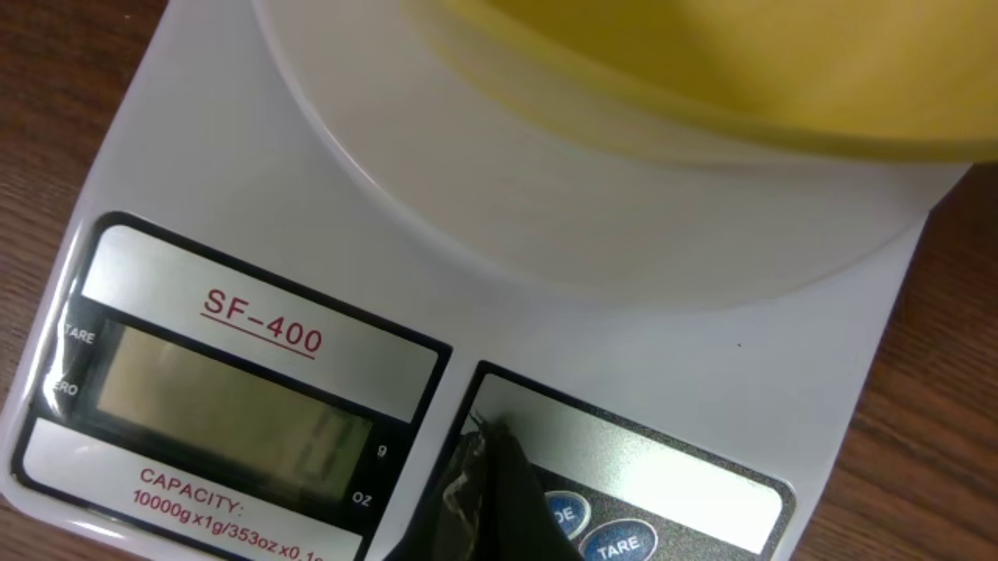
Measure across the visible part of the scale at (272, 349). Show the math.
True size ≈ 15.2 cm
Edges: (65, 237), (824, 485)
Size in the image = √((824 − 65)² + (485 − 237)²) = 798 px
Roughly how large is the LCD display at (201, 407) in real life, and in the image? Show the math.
True size ≈ 4.9 cm
Edges: (108, 371), (352, 467)
Size in the image = √((352 − 108)² + (467 − 371)²) = 262 px
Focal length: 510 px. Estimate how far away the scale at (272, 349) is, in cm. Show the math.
Depth = focal length × true size / size in the image = 510 × 15.2 / 798 = 9.7 cm
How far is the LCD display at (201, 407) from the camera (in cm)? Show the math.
Depth = focal length × true size / size in the image = 510 × 4.9 / 262 = 9.5 cm
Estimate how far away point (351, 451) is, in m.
0.096
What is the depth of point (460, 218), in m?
0.083
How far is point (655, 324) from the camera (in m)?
0.096
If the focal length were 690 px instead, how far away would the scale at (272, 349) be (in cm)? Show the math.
Depth = focal length × true size / size in the image = 690 × 15.2 / 798 = 13.1 cm
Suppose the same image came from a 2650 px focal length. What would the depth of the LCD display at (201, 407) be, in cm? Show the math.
Depth = focal length × true size / size in the image = 2650 × 4.9 / 262 = 49.6 cm
